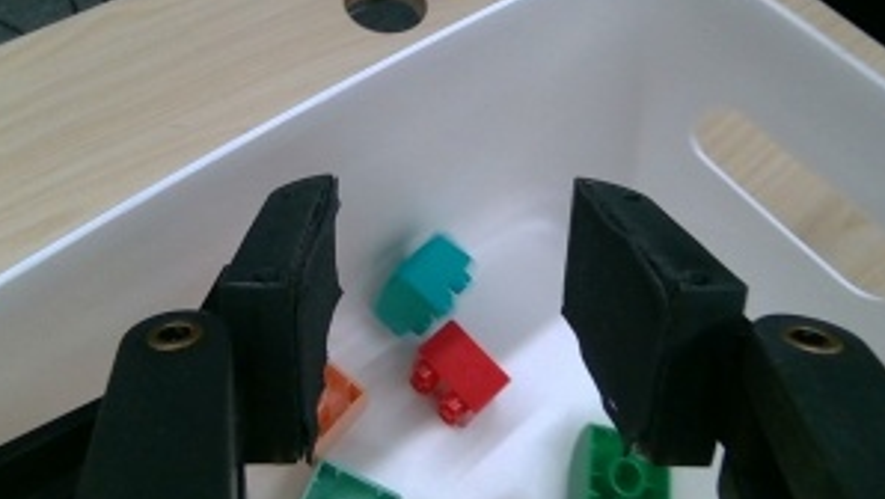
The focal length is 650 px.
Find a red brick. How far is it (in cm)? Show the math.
Position in the image: (458, 369)
Edge pixels: (422, 343), (485, 406)
Size in the image = √((485 − 422)² + (406 − 343)²) = 89 px
Actual size ≈ 3.2 cm
Depth = focal length × actual size / size in the image = 650 × 3.2 / 89 = 23.4 cm
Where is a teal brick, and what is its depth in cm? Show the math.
Position in the image: (426, 283)
Edge pixels: (393, 329), (455, 245)
Size in the image = √((455 − 393)² + (329 − 245)²) = 104 px
Actual size ≈ 4.3 cm
Depth = focal length × actual size / size in the image = 650 × 4.3 / 104 = 26.9 cm
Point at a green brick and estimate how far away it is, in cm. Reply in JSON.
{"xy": [619, 491], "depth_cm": 22.7}
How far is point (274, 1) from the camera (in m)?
0.373
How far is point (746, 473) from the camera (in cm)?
7.0
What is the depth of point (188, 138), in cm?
31.9
